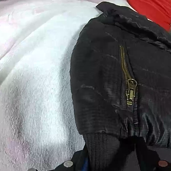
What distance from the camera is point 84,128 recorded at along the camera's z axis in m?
0.092

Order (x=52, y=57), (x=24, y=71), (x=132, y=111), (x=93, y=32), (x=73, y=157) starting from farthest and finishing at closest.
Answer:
(x=93, y=32), (x=52, y=57), (x=24, y=71), (x=132, y=111), (x=73, y=157)

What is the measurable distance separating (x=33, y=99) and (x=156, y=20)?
89.4 centimetres

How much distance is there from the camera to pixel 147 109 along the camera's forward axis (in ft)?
0.399

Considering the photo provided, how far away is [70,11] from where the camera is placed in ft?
0.959

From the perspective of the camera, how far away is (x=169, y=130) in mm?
114

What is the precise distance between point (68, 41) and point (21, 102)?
0.123 m

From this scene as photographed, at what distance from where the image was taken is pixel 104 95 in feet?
0.415

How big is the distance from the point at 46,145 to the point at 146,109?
0.356ft

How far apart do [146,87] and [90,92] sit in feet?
0.254

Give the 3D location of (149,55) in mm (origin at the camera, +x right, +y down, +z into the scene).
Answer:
(125, -66, 227)

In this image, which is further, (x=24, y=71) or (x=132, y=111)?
(x=24, y=71)

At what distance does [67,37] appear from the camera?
20.7 centimetres

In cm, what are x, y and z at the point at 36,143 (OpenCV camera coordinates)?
(-4.8, 5.1, 10.2)

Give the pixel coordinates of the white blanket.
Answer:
(12, 90)

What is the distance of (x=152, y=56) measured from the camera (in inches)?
9.01

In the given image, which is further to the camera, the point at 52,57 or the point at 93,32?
the point at 93,32

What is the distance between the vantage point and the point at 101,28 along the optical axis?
0.740 feet
